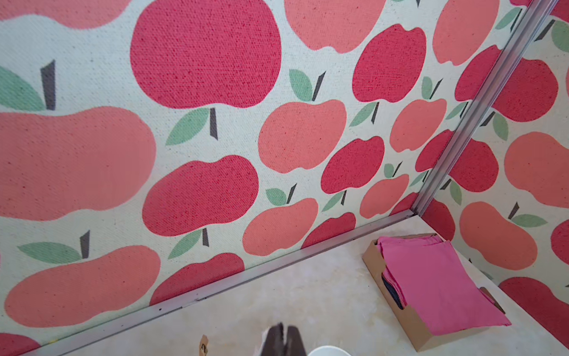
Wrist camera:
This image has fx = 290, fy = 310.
How long would a straight line from the point at x=90, y=90 to the point at x=369, y=289 be in millimeters? Number only.

593

Compute the depth of the point at x=211, y=138 in camera coordinates. Measure in millimeters. Number only.

398

Has the point at x=209, y=129 got more than 300 millimeters of space between it and the camera?

Yep.

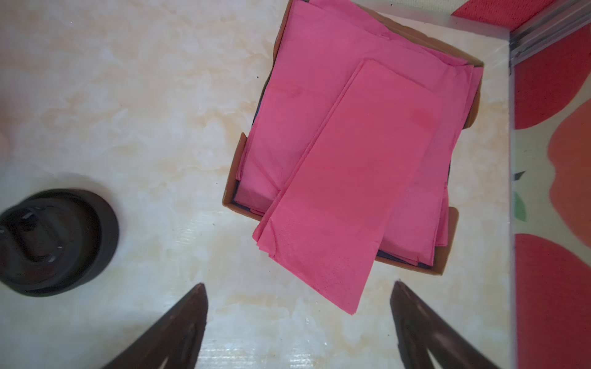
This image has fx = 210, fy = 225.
How long would a straight line from the point at x=240, y=298 to the point at x=338, y=204 be in millimeters? Number only.

142

Compute the depth of the point at x=415, y=297 in camera coordinates. Measure in millimeters. Number only.

79

Has the point at x=311, y=351 got more than 500 millimeters of space between it and the camera?

Nope.

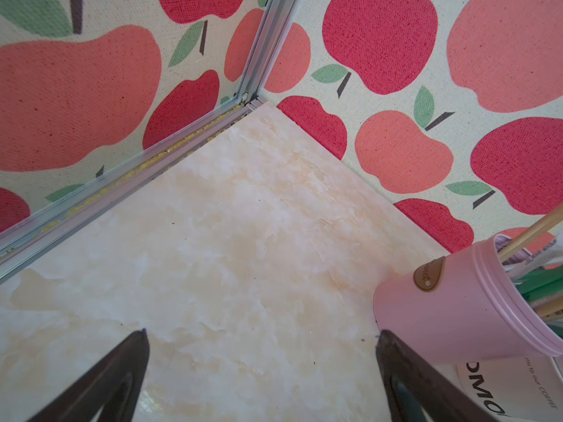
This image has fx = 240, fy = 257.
How long would a straight line from the point at x=392, y=72 to the point at x=176, y=40 be in millimeters? Number only.

359

Compute the depth of the point at x=353, y=57 in camera coordinates. Measure in millimeters. Number only.

435

Has the point at x=3, y=288 got more than 310 millimeters of space between it and the camera?

Nope.

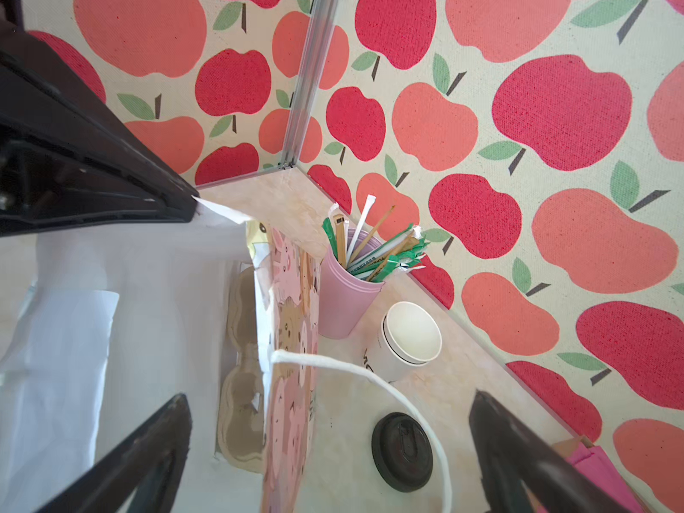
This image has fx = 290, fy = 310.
How long would a straight line from the point at x=302, y=116 to the point at x=478, y=337 be in millimeters? Number only.

682

Compute the depth of the point at x=302, y=116 in camera coordinates. Measure in millimeters. Number only.

769

Has the point at x=231, y=172 got more than 300 millimeters of space between it and the camera?

Yep.

